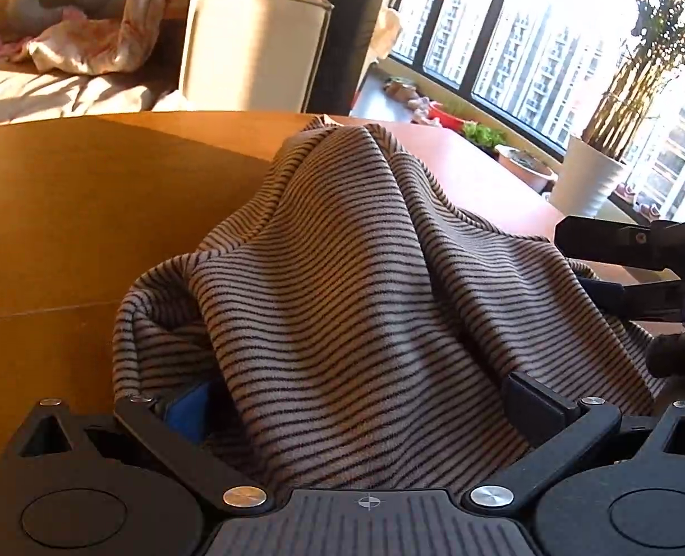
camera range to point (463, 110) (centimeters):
268.0
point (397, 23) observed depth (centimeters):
146.3
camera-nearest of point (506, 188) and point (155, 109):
point (506, 188)
